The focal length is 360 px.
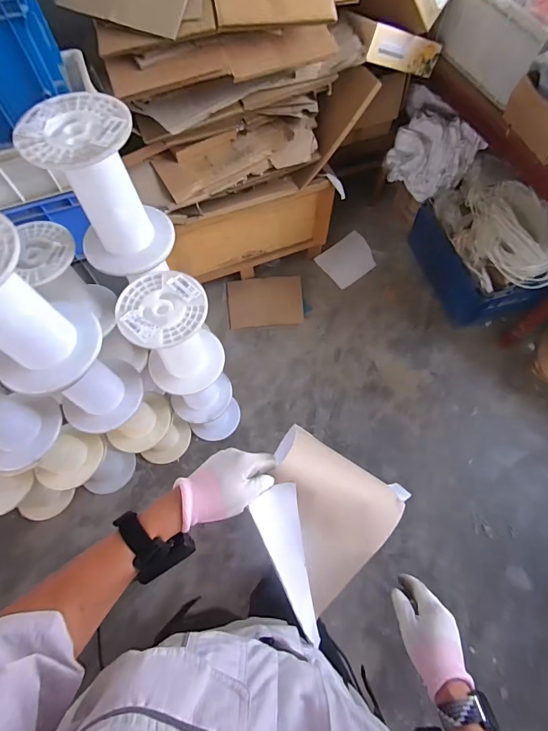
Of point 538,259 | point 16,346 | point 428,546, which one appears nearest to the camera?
point 16,346

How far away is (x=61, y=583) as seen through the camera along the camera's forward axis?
0.361 meters

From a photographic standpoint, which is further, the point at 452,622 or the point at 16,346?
the point at 16,346

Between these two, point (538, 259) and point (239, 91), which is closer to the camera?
point (239, 91)

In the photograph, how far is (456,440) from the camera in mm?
1599

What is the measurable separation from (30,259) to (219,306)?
3.223ft

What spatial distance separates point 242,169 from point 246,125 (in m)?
0.171

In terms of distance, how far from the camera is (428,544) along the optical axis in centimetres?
142.1

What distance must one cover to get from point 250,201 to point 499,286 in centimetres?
114.9

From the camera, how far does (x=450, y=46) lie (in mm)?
1444

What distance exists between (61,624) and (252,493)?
0.727ft

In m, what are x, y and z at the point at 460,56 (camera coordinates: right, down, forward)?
(0.745, -1.234, 1.447)

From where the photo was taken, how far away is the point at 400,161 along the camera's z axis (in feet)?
5.642

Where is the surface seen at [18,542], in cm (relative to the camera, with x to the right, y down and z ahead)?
(-96.3, 66.7, 136.7)

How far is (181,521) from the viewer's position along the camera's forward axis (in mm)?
414

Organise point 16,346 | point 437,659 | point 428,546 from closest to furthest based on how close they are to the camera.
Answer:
point 437,659 < point 16,346 < point 428,546

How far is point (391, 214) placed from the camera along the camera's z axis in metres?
2.020

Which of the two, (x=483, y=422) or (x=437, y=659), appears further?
(x=483, y=422)

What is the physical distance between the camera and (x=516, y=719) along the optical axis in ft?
4.230

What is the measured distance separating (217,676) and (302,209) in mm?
1693

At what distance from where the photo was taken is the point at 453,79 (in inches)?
55.47

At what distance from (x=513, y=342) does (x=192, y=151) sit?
1.723m

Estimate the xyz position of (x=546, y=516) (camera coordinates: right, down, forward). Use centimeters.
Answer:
(112.1, 62.3, 149.1)
